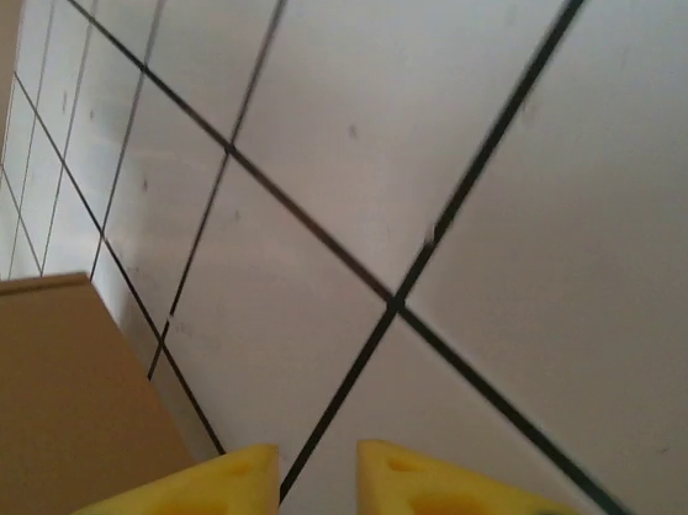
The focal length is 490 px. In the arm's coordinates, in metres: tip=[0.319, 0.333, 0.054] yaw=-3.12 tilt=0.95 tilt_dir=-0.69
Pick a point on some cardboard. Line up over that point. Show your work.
Cardboard: at (11, 405)
Where the gripper would land: (437, 434)
Gap right in the picture ≈ -0.151 m
Gap up in the picture ≈ -0.001 m
Picture right, in the arm's axes = (cos(yaw), sin(yaw)) = (cos(-3.12), sin(-3.12)) = (-1.000, -0.022)
Picture up, in the arm's axes = (-sin(yaw), cos(yaw)) = (0.022, -1.000)
Move = gap right × picture right + gap up × picture up = -0.151 × (-1.000, -0.022) + (-0.001) × (0.022, -1.000) = (0.151, 0.004) m
Target = tip + move = (0.319, 0.333) + (0.151, 0.004) = (0.470, 0.337) m
Length of the move = √(0.151² + 0.004²) = 0.151 m
Lined up to begin with (within 0.02 m)? 0.151 ≥ 0.02, so no
